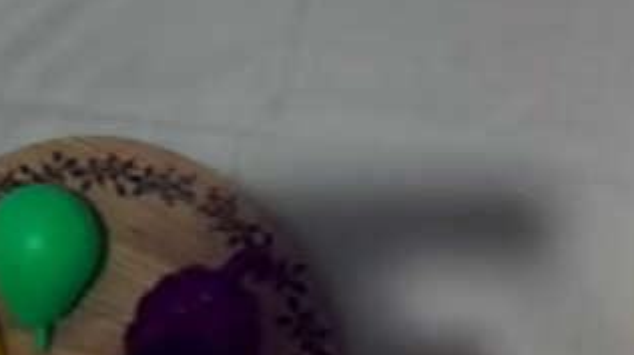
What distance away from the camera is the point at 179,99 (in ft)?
1.47

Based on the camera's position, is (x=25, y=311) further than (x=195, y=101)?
No

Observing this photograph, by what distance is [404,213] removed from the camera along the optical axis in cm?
41.7

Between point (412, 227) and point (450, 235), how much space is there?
0.069 ft

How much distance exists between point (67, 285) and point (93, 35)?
6.52 inches

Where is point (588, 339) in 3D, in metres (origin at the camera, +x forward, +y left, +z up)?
(0.388, -0.145, -0.084)

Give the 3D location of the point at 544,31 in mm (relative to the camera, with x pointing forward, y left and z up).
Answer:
(436, -134, 84)

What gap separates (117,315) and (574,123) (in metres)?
0.28

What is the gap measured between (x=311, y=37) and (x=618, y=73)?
0.594ft

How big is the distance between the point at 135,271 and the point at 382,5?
0.21 m

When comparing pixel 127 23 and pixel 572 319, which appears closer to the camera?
pixel 572 319

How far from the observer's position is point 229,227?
41.3cm

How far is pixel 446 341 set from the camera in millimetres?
397

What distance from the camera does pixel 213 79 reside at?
0.45 m

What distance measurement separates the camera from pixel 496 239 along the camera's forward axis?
408 millimetres

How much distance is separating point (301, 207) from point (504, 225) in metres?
0.11

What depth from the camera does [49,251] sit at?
0.38 m

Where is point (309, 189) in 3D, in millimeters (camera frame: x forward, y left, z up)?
(426, 4, -7)

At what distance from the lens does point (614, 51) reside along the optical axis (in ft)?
1.41

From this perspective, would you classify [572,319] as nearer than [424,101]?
Yes

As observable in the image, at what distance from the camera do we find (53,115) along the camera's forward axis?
1.494ft
